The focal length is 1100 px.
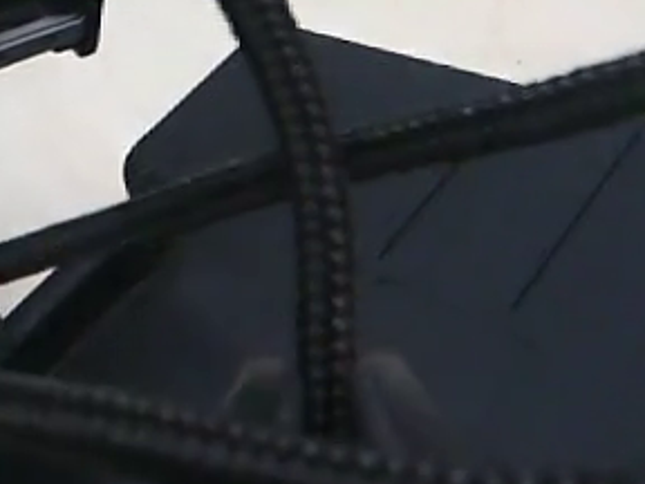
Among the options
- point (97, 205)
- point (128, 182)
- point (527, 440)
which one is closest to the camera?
point (527, 440)

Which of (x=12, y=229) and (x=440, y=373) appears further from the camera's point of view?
(x=12, y=229)

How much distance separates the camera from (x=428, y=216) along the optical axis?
0.948ft

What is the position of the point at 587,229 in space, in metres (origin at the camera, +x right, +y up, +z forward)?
(0.065, 0.003, 0.275)

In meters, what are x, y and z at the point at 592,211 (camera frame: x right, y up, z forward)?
(0.067, 0.008, 0.279)

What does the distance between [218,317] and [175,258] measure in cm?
2.9

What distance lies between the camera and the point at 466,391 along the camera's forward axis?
0.247 meters

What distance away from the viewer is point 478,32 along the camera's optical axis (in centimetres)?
43.1

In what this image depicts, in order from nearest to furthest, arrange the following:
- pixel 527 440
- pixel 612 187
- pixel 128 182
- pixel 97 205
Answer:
pixel 527 440
pixel 612 187
pixel 128 182
pixel 97 205

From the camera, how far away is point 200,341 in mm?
274

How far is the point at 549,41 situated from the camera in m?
0.418

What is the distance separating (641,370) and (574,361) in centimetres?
1.4

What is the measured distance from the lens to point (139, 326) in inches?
11.22

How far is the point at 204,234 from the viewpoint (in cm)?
30.4

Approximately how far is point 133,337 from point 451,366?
0.083 meters

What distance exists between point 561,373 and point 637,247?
41mm

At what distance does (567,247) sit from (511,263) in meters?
0.014

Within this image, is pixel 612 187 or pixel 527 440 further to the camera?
pixel 612 187

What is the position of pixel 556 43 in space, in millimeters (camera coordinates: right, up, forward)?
(88, 75, 416)

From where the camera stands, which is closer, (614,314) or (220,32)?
(614,314)

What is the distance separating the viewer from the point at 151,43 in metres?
0.474

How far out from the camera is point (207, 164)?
32.3 centimetres

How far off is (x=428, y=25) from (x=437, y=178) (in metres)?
0.161
